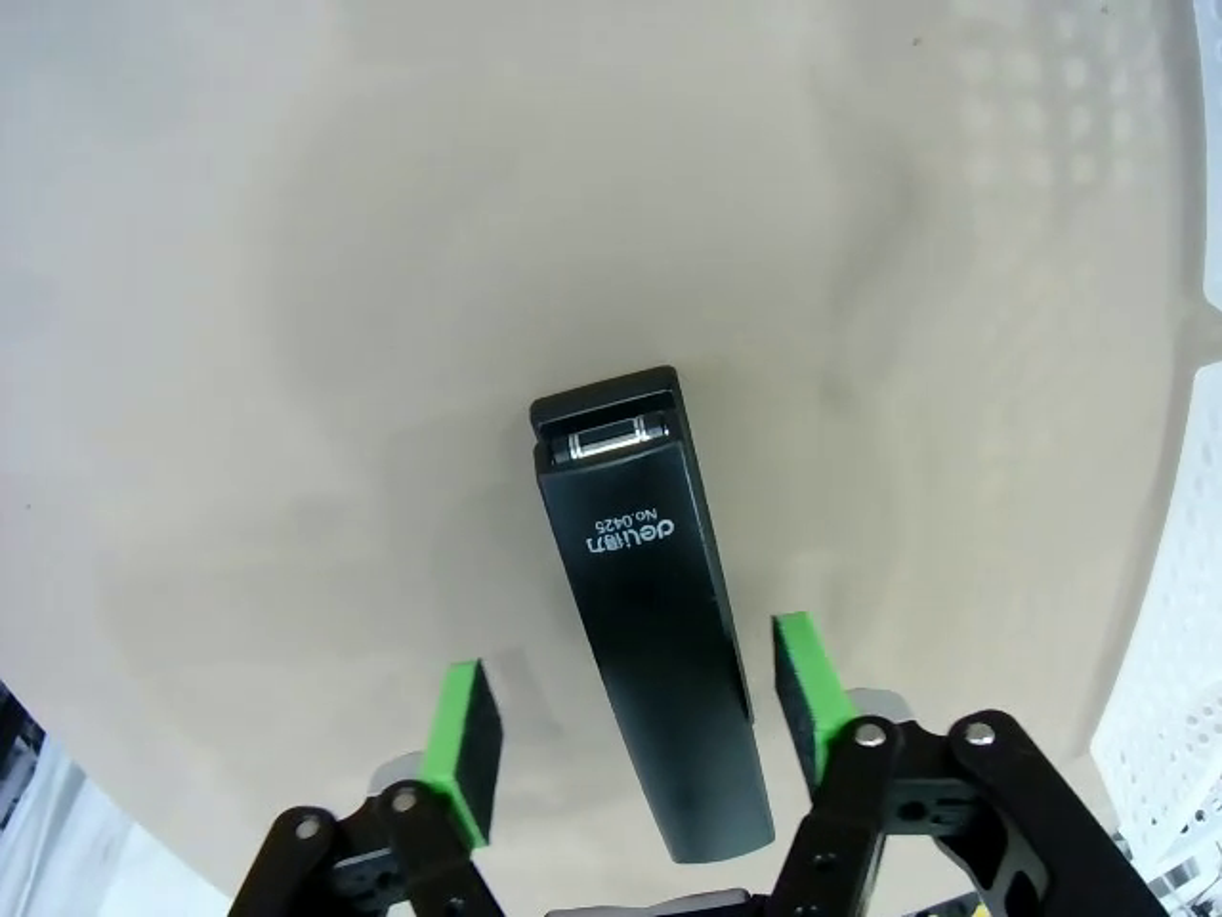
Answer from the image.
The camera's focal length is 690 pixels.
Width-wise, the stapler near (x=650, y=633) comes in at 3 centimeters.
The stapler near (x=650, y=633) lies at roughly 14 centimeters from the camera.
